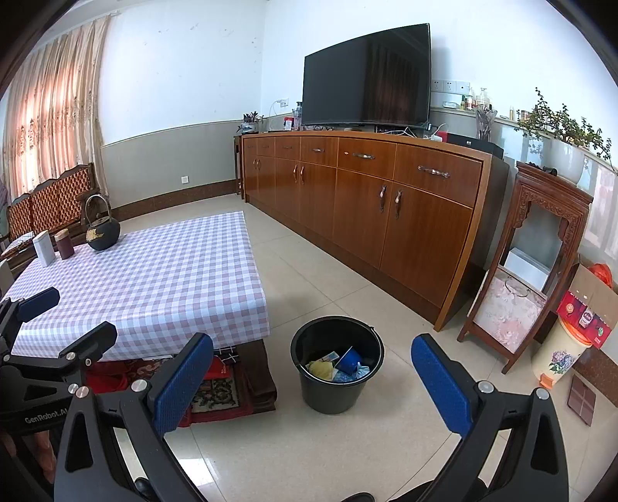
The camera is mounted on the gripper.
What distance is point (384, 248) from the camera at?
a) 1939 millimeters b) 3409 millimeters c) 5995 millimeters d) 1102 millimeters
d)
Please report the distance between the lens and the checked table seen at (154, 278).
a) 460 millimeters b) 229 millimeters
a)
Need to know how much deeper point (354, 136) is than point (120, 343).
a) 691 millimeters b) 146 millimeters c) 67 millimeters d) 317 millimeters
a)
